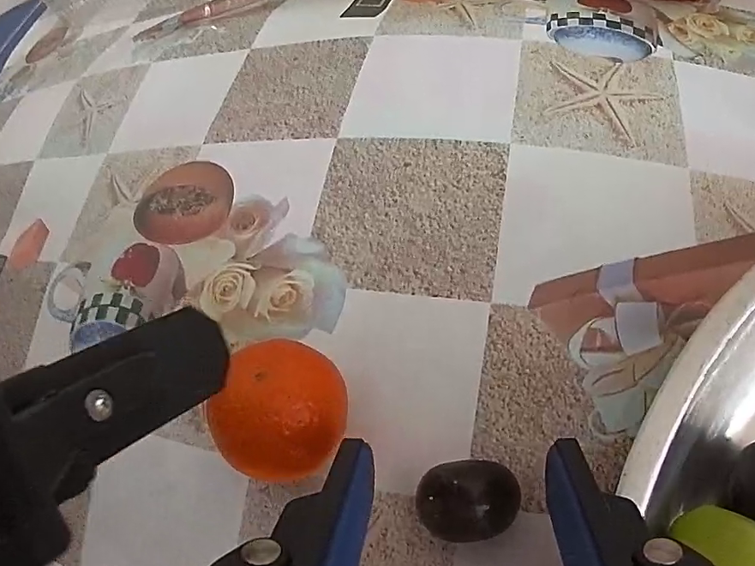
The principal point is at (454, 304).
Query: Locate the dark plum in 3D relative to the camera. Output x, y, z in centimeters, where the axes are x right, y up, z forward.
Result: (0.3, -4.4, 12.2)
